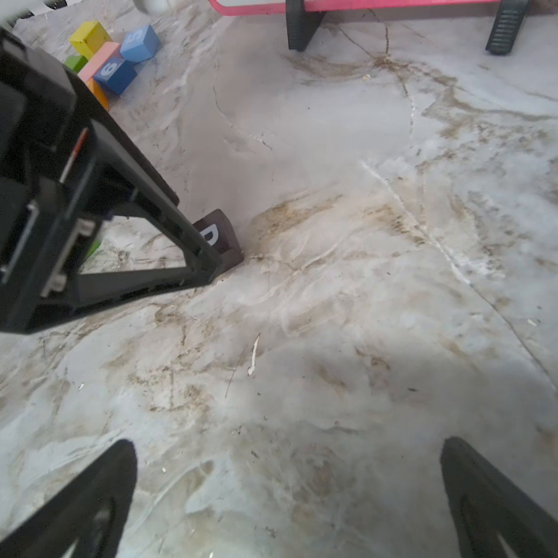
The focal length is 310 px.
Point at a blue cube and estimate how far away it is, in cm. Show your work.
Pixel: (139, 47)
Edges: (120, 52), (158, 38)
Size in the image = √((158 − 120)² + (52 − 38)²) = 40 px
True size ≈ 4.0 cm
Depth = focal length × true size / size in the image = 310 × 4.0 / 40 = 31.0 cm
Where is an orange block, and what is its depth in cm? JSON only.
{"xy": [108, 51], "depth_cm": 32.5}
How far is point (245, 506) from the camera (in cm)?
13.1
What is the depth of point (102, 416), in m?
0.171
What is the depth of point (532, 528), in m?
0.063
